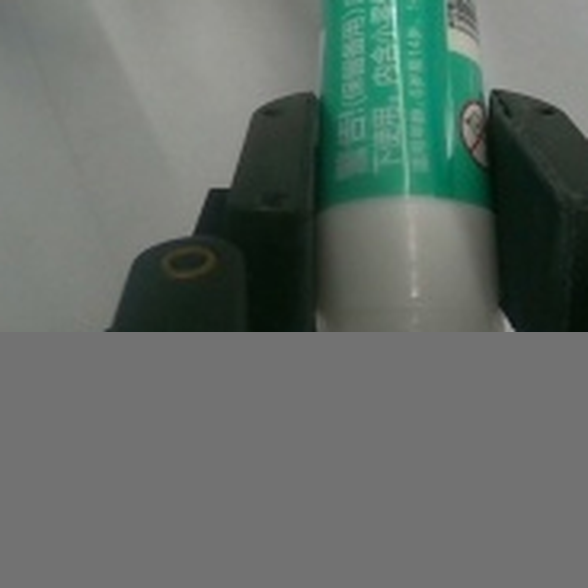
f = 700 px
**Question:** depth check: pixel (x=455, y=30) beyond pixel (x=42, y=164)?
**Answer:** no

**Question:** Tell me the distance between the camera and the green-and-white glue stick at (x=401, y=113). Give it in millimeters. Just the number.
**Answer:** 84

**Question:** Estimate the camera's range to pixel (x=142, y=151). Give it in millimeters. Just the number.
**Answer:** 172

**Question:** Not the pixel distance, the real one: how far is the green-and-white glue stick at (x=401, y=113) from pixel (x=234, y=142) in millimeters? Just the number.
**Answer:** 89

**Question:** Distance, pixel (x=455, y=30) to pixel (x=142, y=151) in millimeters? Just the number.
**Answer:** 104

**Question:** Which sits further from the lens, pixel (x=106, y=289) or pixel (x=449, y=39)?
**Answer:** pixel (x=106, y=289)

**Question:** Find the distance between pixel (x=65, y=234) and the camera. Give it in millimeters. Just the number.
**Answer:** 170

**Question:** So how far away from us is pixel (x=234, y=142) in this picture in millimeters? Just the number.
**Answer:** 169

